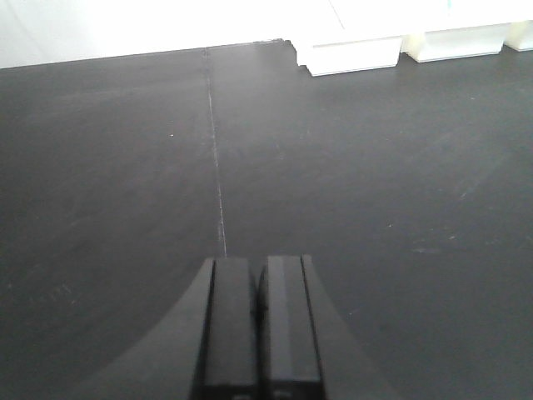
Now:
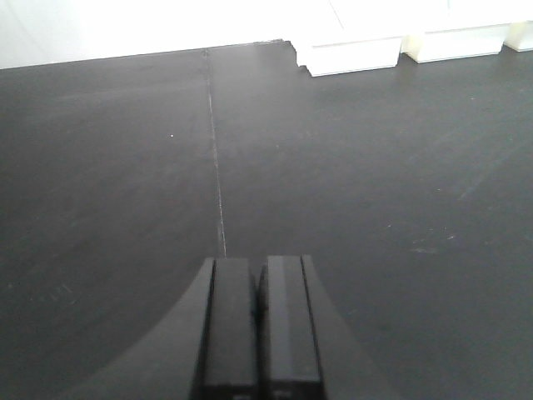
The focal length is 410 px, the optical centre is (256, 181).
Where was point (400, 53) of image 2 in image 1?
[401, 53]
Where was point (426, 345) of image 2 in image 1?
[427, 345]
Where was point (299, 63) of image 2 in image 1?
[299, 63]
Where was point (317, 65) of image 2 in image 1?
[317, 65]
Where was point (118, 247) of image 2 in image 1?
[118, 247]
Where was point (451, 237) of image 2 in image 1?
[452, 237]
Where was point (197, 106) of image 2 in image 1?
[197, 105]
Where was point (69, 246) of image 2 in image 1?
[69, 246]
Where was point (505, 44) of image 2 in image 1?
[505, 44]
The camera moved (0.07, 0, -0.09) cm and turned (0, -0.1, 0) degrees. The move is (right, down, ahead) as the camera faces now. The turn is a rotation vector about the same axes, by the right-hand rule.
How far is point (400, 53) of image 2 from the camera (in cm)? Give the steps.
In image 1: (401, 53)
Lens distortion: small
Corrected for the turn = (401, 53) rotated by (0, 0.1, 0) degrees = (402, 53)
Parallax in x = 402 - 400 = 2 px, too small to triangulate
Estimated depth ≈ 65.6 cm
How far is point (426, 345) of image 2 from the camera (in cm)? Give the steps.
In image 1: (427, 345)
Lens distortion: small
Corrected for the turn = (427, 345) rotated by (0, 0.1, 0) degrees = (428, 345)
Parallax in x = 428 - 426 = 2 px, too small to triangulate
Estimated depth ≈ 25.0 cm
